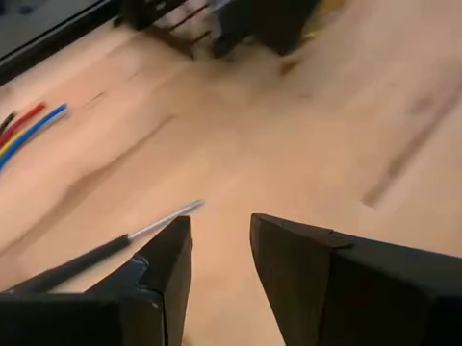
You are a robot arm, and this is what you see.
If the robot finishes with the screwdriver at x=49, y=279 and moves on to the silver shaft at x=196, y=203, is its sideways motion in the image to the right or left?
a. right
b. left
Answer:
a.
If I nudge the screwdriver at x=49, y=279 away from the silver shaft at x=196, y=203, which way does it travel in the photo, right or left?
a. left
b. right
Answer:
a.
Scanning upward from the bottom edge of the image, which of the silver shaft at x=196, y=203 or the screwdriver at x=49, y=279 do you hit first?
a. the screwdriver
b. the silver shaft
Answer:
a.
